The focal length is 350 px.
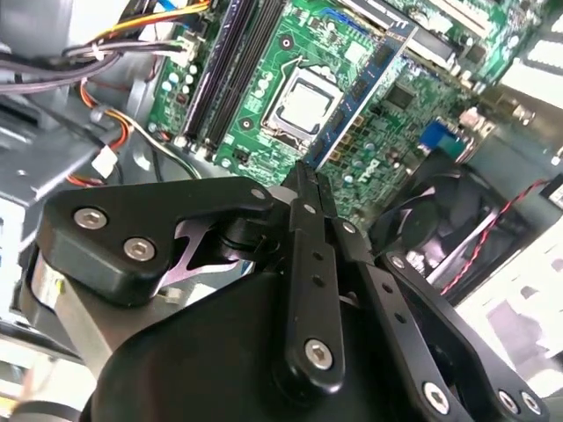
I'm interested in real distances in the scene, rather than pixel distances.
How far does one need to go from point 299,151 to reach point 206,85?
0.321 ft

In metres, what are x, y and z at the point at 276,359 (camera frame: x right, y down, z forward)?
(-0.001, 0.028, 0.065)

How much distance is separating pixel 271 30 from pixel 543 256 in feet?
0.761

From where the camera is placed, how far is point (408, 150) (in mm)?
316

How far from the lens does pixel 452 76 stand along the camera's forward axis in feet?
0.728

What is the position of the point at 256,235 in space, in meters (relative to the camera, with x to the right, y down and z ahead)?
(-0.008, 0.009, 0.115)

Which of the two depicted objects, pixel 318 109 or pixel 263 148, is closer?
pixel 318 109

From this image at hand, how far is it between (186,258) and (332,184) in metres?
0.252

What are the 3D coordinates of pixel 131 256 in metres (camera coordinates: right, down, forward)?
(-0.031, 0.010, 0.072)

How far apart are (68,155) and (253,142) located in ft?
0.488

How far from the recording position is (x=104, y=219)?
7.7 cm

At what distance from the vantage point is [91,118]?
0.911 ft

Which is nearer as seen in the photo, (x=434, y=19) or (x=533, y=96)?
(x=533, y=96)

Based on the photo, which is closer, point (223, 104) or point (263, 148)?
point (223, 104)

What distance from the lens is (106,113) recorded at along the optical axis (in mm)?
285

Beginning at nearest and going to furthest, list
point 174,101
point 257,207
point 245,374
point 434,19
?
point 245,374 < point 257,207 < point 434,19 < point 174,101

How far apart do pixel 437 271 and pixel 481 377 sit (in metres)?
0.129

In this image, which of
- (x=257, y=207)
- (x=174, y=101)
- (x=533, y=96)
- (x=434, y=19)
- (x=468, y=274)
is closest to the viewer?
(x=257, y=207)

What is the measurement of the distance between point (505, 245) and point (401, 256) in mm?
100

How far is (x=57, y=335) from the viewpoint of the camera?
0.083m

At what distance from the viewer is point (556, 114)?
214 mm

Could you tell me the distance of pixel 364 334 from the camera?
0.085 m

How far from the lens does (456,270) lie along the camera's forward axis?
20.0 cm
